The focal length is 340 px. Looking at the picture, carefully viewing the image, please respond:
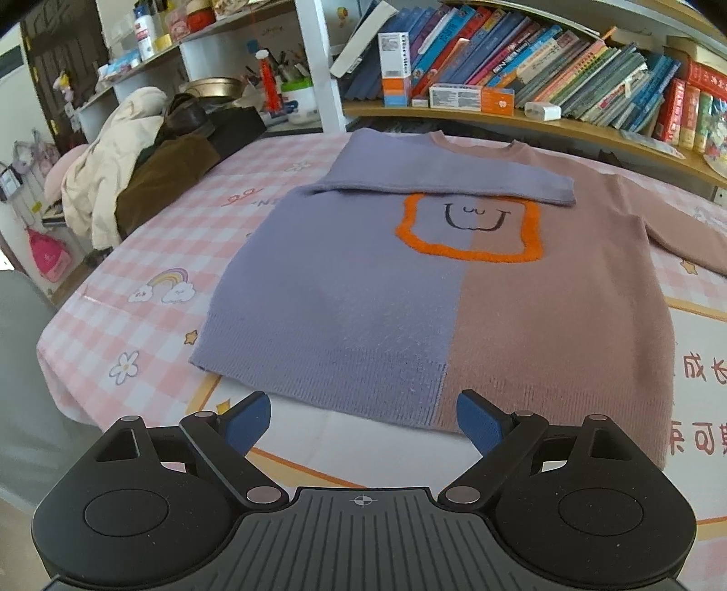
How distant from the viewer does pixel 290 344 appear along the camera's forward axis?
8.81 inches

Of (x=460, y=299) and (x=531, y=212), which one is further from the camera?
(x=531, y=212)

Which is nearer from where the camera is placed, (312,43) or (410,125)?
(312,43)

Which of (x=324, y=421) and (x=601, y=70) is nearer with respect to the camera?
(x=324, y=421)

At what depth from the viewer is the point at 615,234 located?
0.272 metres

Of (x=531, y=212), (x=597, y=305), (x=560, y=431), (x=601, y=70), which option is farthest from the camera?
(x=601, y=70)

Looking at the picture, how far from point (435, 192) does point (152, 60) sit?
936 mm

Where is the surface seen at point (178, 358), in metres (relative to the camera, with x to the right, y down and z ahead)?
(-0.154, 0.037, 0.249)

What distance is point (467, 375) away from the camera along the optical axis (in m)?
0.194

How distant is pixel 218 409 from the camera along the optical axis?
21.3 cm

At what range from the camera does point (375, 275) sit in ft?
0.866

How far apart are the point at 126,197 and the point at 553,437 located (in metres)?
0.642

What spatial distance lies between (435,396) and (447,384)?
0.010 m

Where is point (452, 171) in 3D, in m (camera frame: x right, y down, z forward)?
(0.107, -0.173, 0.379)

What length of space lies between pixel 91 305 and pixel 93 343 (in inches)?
3.24

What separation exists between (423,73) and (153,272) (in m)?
0.555

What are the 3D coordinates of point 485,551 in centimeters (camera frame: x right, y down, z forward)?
(2.0, 3.9, 4.3)

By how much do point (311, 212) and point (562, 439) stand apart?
1.032ft

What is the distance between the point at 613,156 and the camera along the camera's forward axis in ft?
1.804

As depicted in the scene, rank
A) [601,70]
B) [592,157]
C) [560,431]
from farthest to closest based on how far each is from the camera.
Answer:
[592,157] > [601,70] > [560,431]

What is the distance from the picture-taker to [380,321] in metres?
0.223

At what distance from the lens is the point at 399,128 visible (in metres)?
0.604

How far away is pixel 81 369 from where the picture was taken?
25.3 cm
